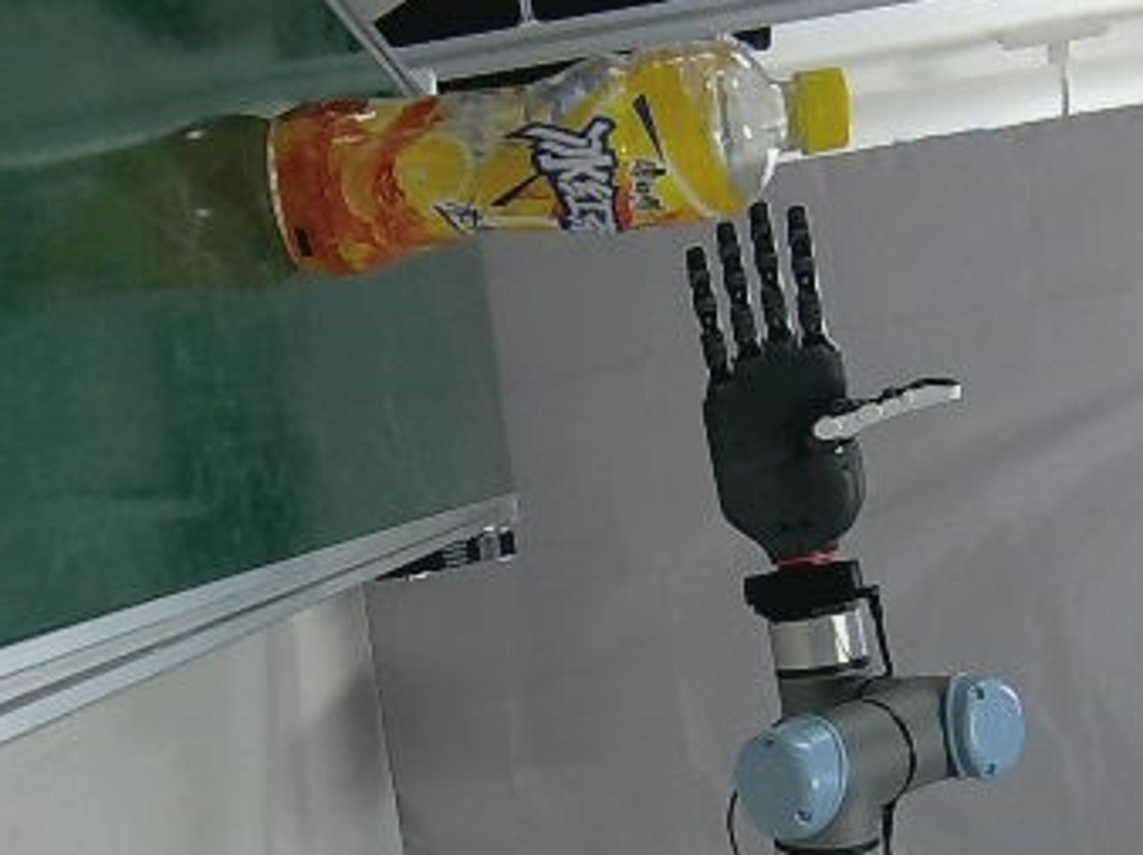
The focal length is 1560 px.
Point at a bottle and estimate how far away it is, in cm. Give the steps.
Position in the image: (661, 136)
Endpoints: (550, 78), (573, 228)
Span in pixels = sqrt((573 - 550)**2 + (228 - 78)**2) = 152 px
Physical span ~ 5.5 cm
Depth = focal length * physical span / span in pixels = 1560 * 5.5 / 152 = 56.4 cm
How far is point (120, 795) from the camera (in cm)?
88.6
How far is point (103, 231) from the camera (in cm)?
40.1
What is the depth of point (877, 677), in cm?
114.7
